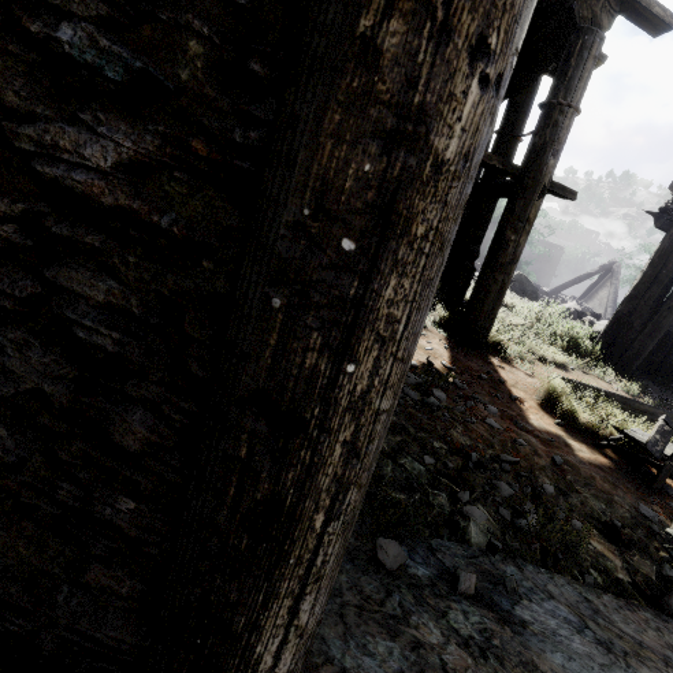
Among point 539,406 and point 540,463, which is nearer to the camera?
point 540,463

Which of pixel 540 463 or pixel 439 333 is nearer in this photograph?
pixel 540 463

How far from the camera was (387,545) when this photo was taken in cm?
238

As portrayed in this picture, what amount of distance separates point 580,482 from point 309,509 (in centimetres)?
332

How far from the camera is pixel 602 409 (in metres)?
4.97

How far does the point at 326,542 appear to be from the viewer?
4.03ft

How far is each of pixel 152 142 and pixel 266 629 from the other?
1.32 metres

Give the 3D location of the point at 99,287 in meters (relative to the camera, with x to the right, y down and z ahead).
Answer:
(-0.64, -0.13, 1.14)

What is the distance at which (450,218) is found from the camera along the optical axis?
1.06 m

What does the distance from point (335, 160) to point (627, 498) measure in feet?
13.0

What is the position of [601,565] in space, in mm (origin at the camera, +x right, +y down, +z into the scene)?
(1703, 1470, 3009)

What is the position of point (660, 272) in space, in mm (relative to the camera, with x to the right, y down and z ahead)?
(5547, -1124, 7711)

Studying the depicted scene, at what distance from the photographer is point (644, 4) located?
18.6ft

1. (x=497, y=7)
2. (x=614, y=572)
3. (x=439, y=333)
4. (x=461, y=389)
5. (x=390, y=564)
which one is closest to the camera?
(x=497, y=7)

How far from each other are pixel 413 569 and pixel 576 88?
5.85 metres

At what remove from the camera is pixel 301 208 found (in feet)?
3.18

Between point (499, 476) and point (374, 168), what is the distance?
3.05 metres

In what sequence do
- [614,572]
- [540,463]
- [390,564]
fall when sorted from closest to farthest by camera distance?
[390,564], [614,572], [540,463]

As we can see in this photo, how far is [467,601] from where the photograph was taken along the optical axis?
2349mm

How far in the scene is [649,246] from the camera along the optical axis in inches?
1325

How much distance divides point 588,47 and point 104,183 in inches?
252

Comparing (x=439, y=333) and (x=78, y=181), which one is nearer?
(x=78, y=181)

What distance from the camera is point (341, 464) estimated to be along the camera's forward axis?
1145 millimetres
